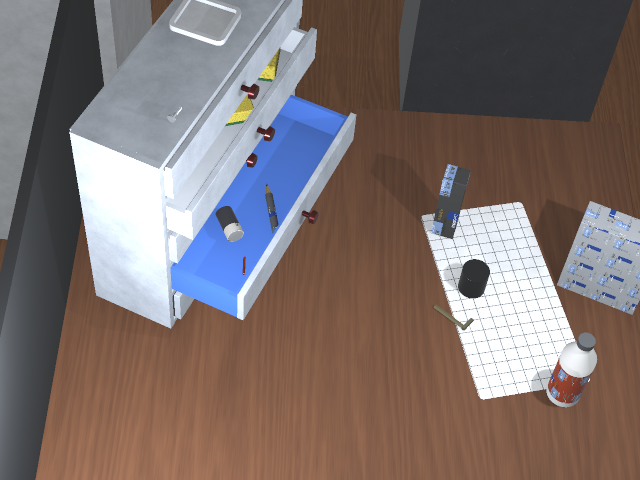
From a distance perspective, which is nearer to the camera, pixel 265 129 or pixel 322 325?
pixel 265 129

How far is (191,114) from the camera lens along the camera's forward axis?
1.956m

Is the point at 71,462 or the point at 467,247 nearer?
the point at 71,462

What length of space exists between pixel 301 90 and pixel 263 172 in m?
1.566

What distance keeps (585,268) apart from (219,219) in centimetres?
69.6

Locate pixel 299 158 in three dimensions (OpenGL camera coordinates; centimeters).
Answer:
(-4.0, 16.0, -238.6)

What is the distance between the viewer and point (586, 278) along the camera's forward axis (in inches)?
91.36

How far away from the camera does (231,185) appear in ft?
7.666

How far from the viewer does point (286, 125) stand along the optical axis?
2.434 m

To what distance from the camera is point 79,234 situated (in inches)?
93.64

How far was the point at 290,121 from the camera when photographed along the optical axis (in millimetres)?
2441

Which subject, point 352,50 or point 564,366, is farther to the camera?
point 352,50

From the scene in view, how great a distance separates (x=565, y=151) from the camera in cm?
257.9

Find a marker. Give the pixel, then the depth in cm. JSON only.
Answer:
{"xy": [271, 209], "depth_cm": 229.0}

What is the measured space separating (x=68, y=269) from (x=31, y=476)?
0.420m

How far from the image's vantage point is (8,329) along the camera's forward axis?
1.799m

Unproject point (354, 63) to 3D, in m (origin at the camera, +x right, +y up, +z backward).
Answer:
(0.113, 0.576, -3.970)

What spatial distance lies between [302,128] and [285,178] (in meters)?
0.133

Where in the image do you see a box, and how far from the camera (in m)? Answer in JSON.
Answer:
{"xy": [450, 201], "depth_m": 2.335}
